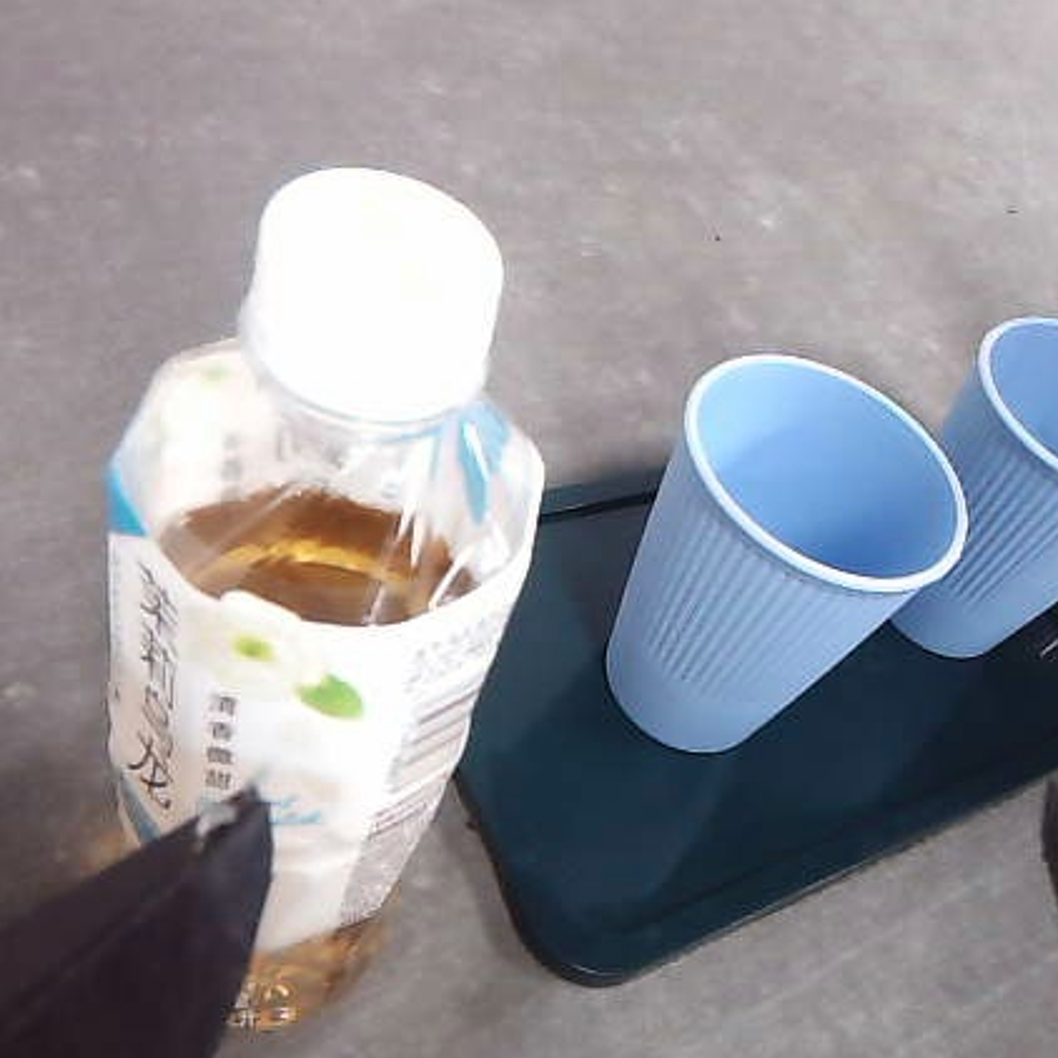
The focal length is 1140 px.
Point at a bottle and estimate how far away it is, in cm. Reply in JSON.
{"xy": [322, 492], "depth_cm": 16.0}
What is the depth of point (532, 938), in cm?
30.9
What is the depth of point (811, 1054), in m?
0.32
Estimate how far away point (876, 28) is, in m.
0.80
